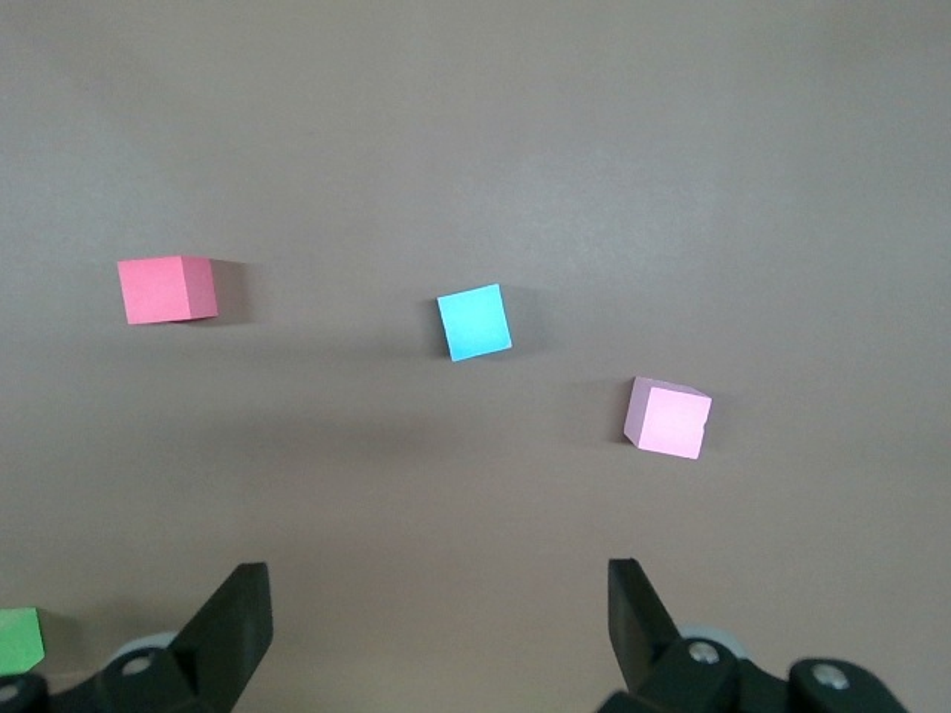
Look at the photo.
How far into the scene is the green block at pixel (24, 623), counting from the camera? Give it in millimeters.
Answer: 622 mm
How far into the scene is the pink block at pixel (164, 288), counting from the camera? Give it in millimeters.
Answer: 520 mm
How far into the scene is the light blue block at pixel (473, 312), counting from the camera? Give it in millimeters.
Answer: 531 mm
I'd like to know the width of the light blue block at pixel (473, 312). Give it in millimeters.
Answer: 58 mm
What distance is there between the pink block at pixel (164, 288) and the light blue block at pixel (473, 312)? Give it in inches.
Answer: 11.1 in
